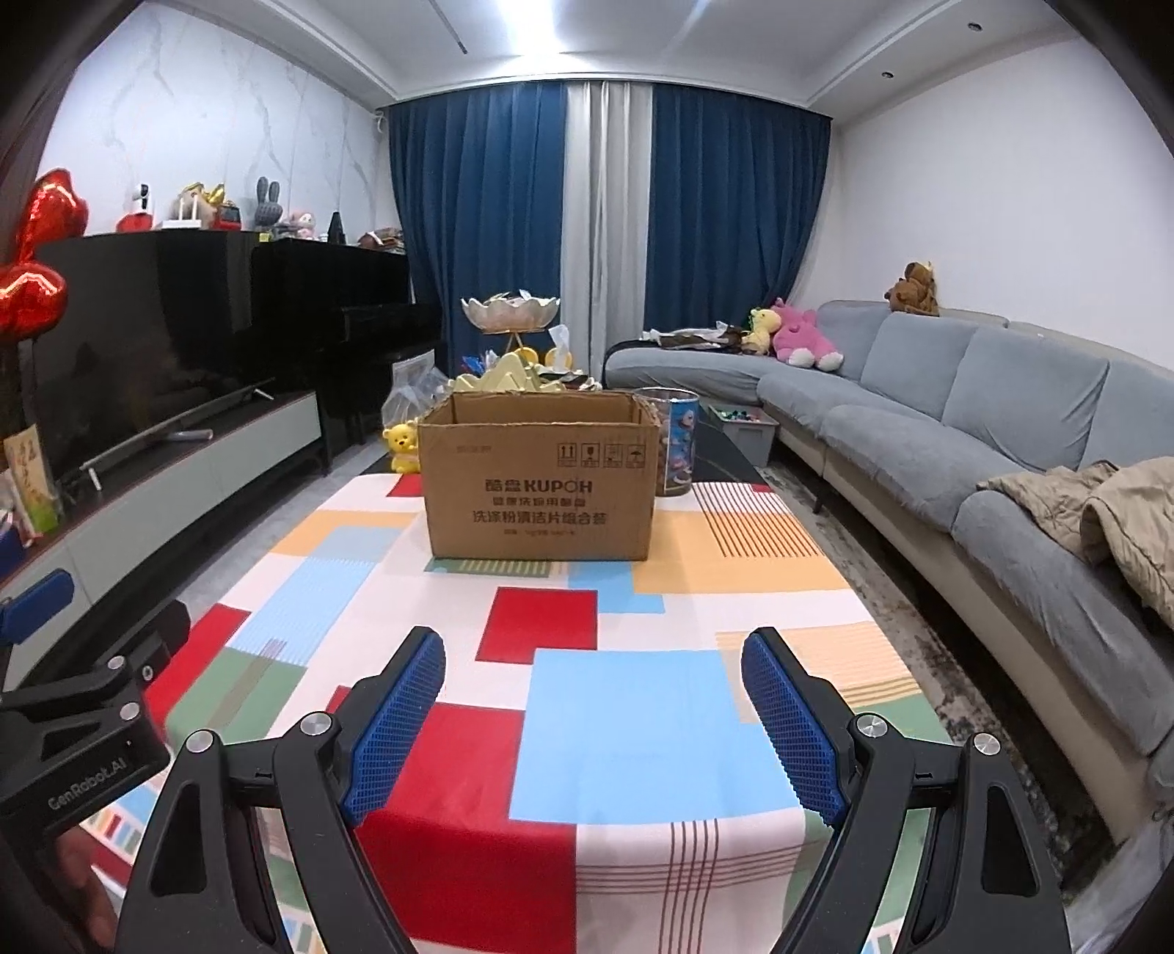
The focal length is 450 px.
To back away from the yellow bear toy, should the gripper move toward the right or left side of the image?
right
If a crop mistakenly cut the yellow bear toy out of the photo, which half was removed, right or left?
left
